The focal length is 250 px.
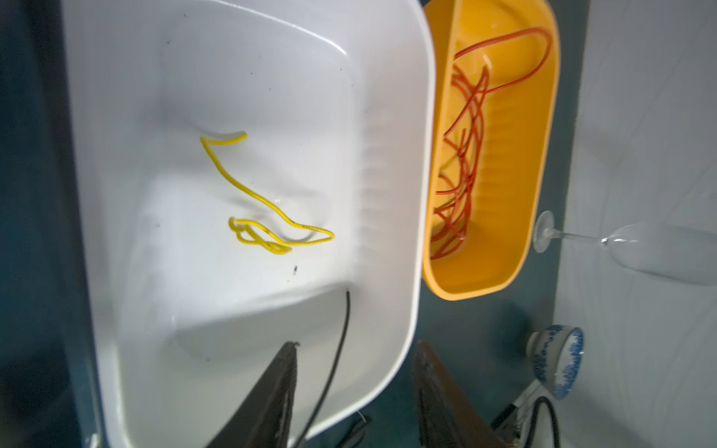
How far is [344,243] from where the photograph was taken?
212 mm

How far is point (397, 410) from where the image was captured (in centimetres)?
28.7

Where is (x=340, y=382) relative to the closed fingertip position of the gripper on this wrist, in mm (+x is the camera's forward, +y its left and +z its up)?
(75, 8, -54)

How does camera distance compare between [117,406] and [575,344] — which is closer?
[117,406]

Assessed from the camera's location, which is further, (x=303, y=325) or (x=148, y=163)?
(x=303, y=325)

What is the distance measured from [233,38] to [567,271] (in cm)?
67.0

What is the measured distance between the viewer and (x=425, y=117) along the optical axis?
161mm

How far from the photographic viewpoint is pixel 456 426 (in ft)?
0.196

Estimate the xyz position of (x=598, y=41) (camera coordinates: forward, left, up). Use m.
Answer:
(0.446, -0.437, 0.289)

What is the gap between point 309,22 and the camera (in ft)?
0.530

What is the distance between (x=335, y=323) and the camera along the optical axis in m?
0.204

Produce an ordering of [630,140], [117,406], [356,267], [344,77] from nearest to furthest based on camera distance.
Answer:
[117,406] < [344,77] < [356,267] < [630,140]

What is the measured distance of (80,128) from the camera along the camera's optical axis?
0.079 meters

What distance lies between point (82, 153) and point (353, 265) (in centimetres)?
17.1

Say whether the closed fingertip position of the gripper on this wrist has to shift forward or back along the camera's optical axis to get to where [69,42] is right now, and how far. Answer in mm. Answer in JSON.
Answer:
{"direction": "back", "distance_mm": 18}

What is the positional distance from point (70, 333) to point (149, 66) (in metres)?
0.115

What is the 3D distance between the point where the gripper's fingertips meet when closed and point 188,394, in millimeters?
105

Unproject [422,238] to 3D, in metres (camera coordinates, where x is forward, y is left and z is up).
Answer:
(0.172, -0.047, -0.015)

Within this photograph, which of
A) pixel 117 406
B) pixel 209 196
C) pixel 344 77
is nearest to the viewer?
pixel 117 406

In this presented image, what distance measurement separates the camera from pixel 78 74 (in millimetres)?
78

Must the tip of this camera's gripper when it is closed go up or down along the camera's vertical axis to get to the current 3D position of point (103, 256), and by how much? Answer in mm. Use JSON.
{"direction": "up", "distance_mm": 37}

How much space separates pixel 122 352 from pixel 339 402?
11.8 centimetres

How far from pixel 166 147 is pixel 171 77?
0.115 ft

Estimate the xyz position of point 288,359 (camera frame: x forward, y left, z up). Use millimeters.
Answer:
(83, 22, -45)

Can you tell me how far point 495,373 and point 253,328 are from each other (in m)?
0.410

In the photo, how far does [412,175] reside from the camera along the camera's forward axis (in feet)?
0.561
